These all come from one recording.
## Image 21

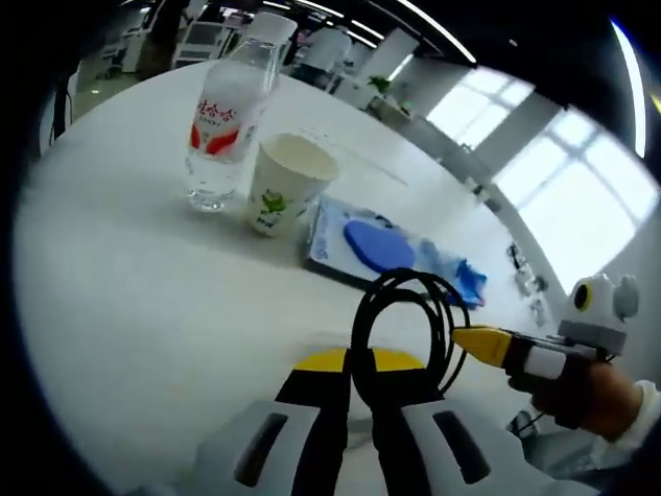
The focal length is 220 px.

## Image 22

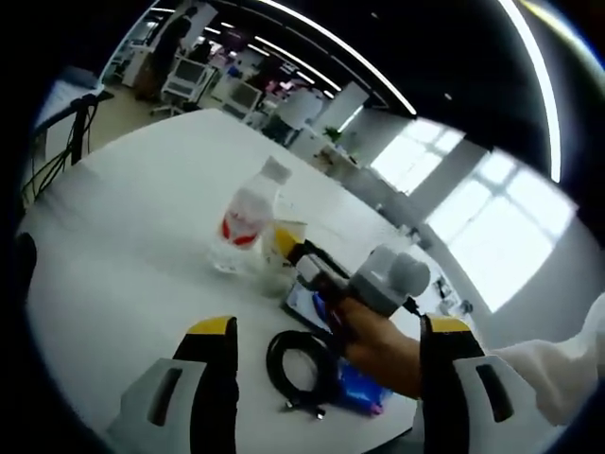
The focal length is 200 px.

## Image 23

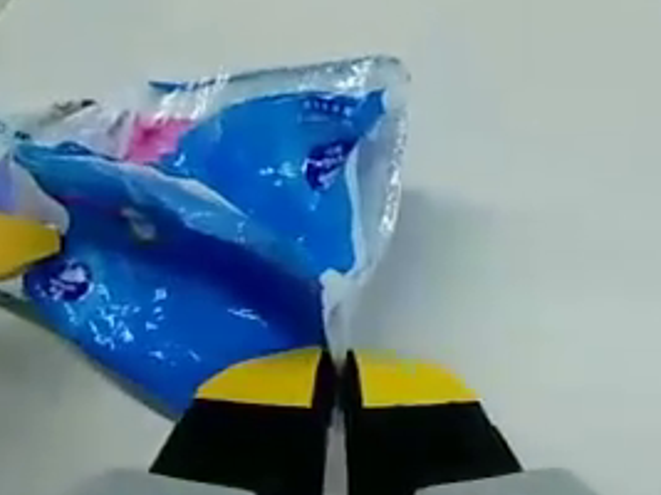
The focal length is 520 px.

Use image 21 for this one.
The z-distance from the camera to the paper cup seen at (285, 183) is 6.2 inches.
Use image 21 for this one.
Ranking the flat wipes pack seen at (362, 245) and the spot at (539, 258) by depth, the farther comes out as the spot at (539, 258).
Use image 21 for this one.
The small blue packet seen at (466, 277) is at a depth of 13.2 inches.
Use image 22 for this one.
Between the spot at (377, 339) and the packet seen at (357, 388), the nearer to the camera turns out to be the spot at (377, 339).
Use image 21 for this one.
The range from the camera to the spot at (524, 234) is 66.6 inches.
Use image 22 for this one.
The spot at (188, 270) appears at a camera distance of 8.7 inches.
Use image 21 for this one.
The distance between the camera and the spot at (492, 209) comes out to 83.7 inches.
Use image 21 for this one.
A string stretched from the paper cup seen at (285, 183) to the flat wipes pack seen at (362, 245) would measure 5.0 inches.
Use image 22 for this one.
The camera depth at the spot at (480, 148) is 90.3 inches.
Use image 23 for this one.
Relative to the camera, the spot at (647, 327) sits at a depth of 4.5 inches.
